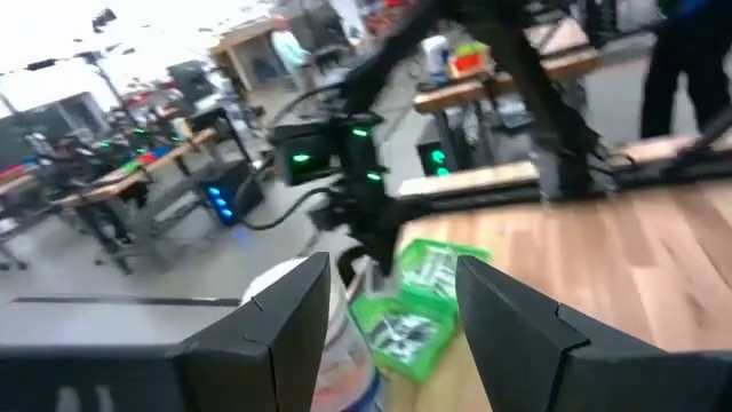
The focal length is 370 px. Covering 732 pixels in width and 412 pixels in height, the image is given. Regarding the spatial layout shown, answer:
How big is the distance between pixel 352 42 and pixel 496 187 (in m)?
4.892

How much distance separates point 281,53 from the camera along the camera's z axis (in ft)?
17.389

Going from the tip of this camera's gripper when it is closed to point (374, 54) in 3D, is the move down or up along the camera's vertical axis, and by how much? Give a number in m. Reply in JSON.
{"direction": "up", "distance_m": 0.209}

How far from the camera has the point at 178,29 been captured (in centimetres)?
473.6

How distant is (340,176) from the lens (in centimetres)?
46.8

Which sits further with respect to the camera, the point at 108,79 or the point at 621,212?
the point at 108,79

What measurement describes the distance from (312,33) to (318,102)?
5246mm

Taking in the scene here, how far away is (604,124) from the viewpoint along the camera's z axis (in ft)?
8.526

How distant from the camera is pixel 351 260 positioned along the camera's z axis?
0.743 meters

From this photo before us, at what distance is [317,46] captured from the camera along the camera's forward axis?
16.901 ft

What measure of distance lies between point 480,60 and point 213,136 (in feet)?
9.151

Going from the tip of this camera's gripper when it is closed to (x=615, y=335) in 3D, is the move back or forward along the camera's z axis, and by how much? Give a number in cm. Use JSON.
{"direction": "back", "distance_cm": 4.8}

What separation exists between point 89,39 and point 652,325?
5604 mm

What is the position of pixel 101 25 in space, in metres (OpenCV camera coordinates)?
(-3.120, -2.141, 4.276)

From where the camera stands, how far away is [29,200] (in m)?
4.565

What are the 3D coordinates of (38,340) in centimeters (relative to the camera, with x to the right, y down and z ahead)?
(-268.1, 106.8, 297.8)

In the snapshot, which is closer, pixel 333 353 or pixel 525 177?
pixel 333 353

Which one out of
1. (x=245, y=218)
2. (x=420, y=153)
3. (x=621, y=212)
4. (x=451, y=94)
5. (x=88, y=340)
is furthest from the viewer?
(x=245, y=218)

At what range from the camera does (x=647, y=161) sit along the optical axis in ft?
2.193

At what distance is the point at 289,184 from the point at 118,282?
3.781m

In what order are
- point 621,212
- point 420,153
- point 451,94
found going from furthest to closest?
point 420,153 > point 451,94 > point 621,212

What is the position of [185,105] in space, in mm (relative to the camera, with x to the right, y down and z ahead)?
(-1864, -1054, 3762)

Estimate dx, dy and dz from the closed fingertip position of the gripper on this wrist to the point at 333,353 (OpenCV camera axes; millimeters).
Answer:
(-46, 130, 273)

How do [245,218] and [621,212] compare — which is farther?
[245,218]

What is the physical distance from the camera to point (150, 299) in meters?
2.926

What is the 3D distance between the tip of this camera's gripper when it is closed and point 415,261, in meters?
0.534

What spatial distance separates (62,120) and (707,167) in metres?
4.981
